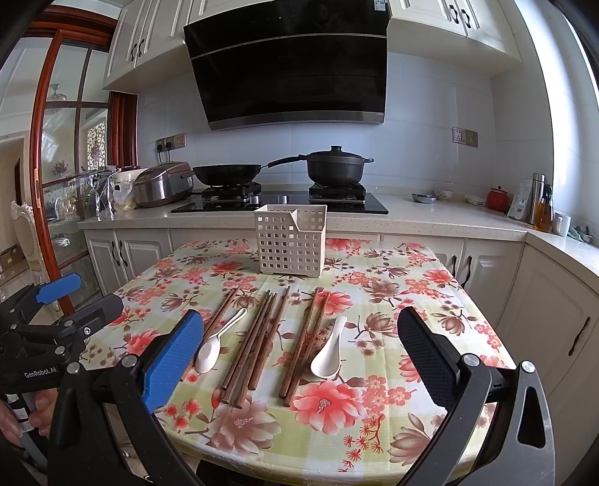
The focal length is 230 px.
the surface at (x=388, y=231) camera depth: 0.631 m
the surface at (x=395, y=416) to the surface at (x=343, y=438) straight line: 0.065 m
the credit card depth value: no credit card visible
